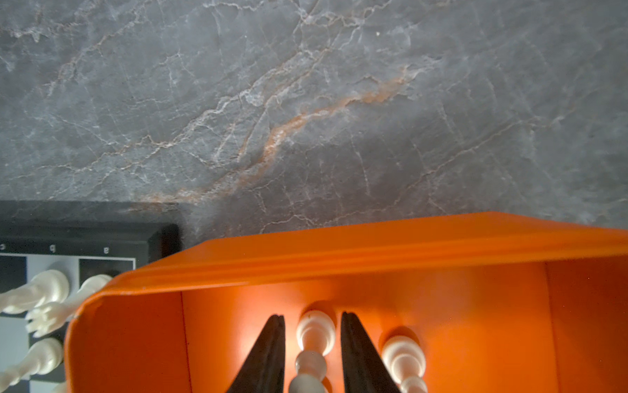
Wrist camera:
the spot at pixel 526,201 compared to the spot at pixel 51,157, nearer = spot at pixel 526,201
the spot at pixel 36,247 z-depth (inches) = 4.9
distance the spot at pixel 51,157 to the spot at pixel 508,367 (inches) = 10.7
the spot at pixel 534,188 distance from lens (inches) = 4.4
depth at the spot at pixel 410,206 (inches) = 4.7
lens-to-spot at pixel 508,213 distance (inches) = 4.4
